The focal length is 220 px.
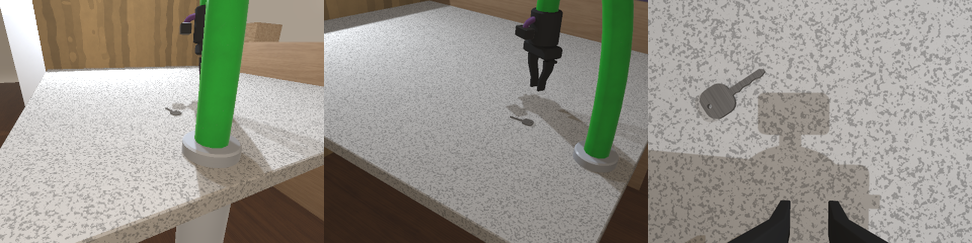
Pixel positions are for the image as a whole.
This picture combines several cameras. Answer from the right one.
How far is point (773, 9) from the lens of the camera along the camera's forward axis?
0.598 feet

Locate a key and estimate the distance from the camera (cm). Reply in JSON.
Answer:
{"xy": [725, 96], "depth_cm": 18.0}

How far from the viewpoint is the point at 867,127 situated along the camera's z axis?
178 millimetres

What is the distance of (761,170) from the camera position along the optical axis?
182 millimetres

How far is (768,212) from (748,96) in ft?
0.324

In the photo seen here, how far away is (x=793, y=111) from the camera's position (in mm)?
181

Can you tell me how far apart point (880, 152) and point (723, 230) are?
14.6 centimetres

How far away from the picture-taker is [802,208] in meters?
0.180

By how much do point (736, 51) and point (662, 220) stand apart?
0.513 ft

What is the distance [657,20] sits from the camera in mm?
187

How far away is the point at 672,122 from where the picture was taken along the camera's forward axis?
7.32 inches

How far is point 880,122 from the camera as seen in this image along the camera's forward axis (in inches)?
6.98

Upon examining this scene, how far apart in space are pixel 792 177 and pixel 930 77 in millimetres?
140

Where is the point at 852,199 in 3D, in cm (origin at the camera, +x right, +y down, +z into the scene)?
(3.5, 6.4, 17.8)

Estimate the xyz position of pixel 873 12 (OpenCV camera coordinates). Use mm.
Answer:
(52, -90, 178)
